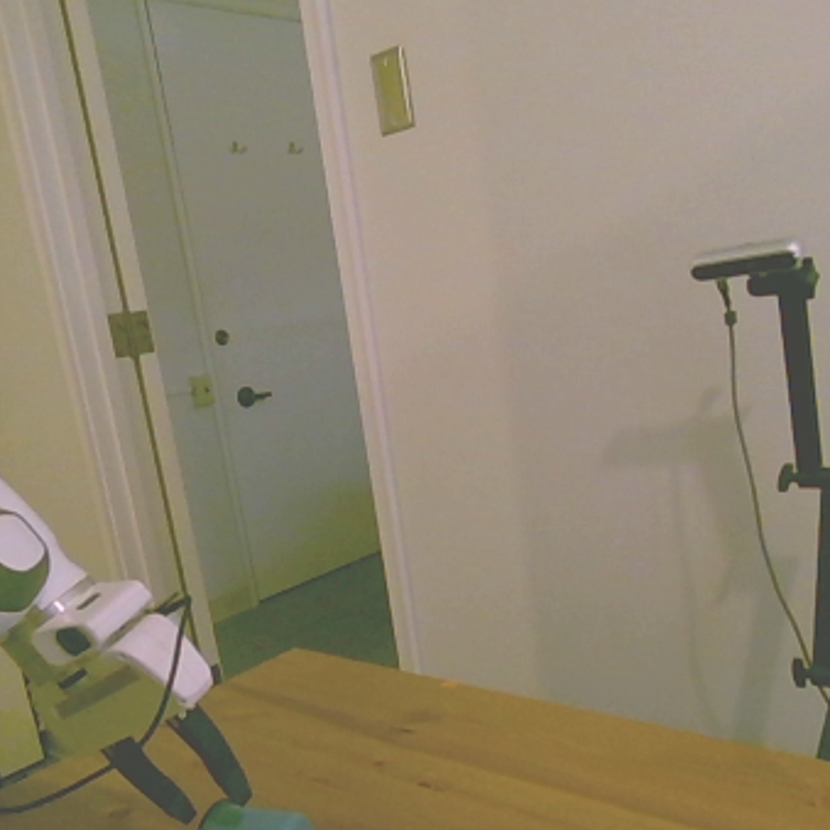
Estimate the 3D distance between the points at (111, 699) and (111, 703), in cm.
0.6
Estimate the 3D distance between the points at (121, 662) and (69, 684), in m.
0.06
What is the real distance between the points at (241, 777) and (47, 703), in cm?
18.4
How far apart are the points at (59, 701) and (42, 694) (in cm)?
1.6
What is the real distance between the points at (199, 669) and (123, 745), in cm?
14.3
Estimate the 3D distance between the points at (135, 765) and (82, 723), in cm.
5.9
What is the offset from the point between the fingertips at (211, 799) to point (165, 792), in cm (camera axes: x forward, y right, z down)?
1.6, -4.5, -0.2
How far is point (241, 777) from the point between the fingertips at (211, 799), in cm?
4.9
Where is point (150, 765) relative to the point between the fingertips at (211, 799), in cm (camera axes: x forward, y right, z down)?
1.6, -5.7, -2.6
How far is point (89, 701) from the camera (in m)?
0.80
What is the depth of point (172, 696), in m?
0.74
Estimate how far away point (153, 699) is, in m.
0.76
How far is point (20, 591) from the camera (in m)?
0.68
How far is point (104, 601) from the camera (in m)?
0.75
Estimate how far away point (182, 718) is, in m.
0.77
